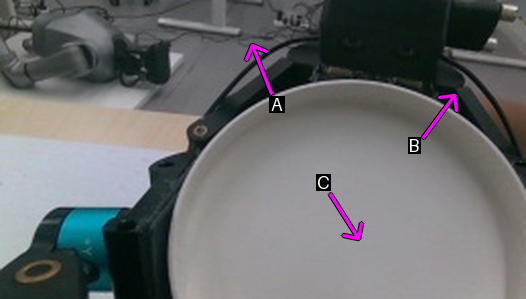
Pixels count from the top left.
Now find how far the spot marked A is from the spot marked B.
roughly 8.2 ft
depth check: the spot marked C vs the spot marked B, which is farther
the spot marked B
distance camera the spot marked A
roughly 8.5 ft
